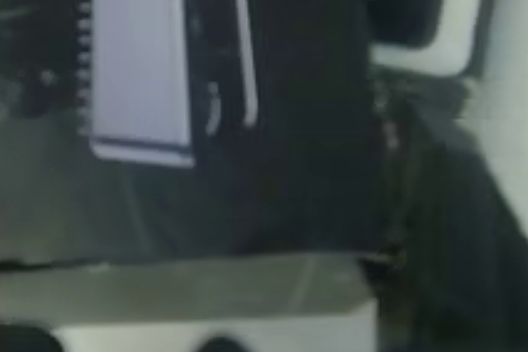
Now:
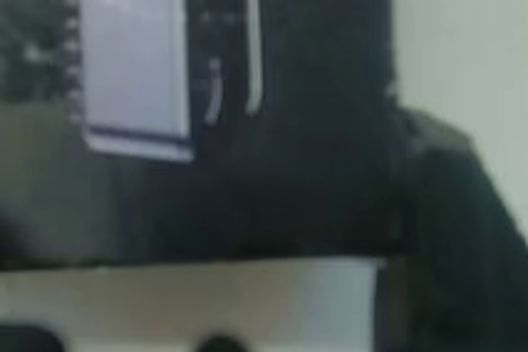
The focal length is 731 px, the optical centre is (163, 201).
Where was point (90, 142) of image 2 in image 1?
moved
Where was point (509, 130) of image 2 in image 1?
out of view
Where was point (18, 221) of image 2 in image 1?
moved
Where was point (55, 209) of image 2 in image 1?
moved
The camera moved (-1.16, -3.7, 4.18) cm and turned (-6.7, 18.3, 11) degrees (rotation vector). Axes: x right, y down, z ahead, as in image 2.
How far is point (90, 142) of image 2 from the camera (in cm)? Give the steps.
In image 1: it moved, so can't triangulate
Estimated depth ~ 9.0 cm
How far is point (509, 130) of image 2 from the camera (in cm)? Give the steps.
In image 1: out of view, so can't triangulate
Estimated depth ~ 13.6 cm
